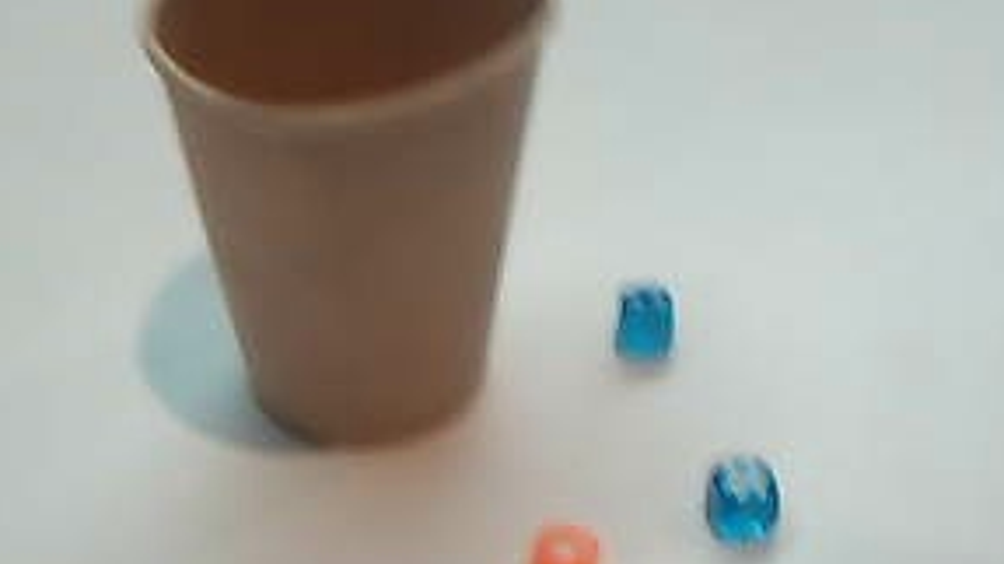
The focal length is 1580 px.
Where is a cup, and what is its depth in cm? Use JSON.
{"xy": [348, 50], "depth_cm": 32.7}
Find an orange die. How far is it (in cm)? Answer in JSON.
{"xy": [564, 555], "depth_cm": 29.0}
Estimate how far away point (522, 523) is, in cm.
31.2
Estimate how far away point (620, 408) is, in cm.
33.4
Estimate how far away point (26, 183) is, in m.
0.400
